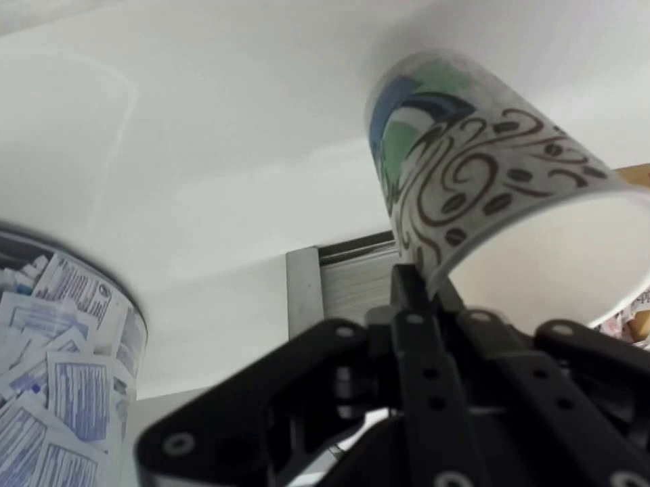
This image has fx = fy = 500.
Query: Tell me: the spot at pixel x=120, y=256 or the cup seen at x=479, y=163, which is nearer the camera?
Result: the cup seen at x=479, y=163
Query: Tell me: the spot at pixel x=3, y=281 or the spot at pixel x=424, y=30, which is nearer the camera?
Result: the spot at pixel x=424, y=30
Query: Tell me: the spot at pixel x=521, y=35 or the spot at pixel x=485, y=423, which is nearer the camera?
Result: the spot at pixel x=485, y=423
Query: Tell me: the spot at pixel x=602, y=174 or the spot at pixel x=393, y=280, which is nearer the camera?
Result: the spot at pixel x=602, y=174
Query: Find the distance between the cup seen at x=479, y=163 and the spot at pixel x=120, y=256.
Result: 274 mm
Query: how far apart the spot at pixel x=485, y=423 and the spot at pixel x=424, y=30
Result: 203 mm
